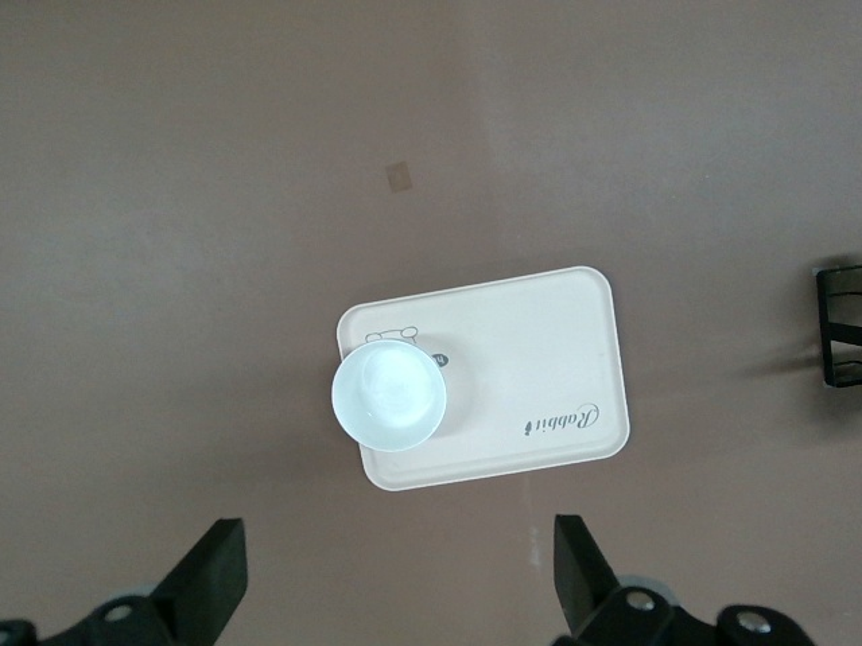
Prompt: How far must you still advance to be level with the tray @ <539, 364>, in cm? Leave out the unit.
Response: 42.2

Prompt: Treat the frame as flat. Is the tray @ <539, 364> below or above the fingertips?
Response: above

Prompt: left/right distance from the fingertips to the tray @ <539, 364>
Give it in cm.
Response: right 12.6

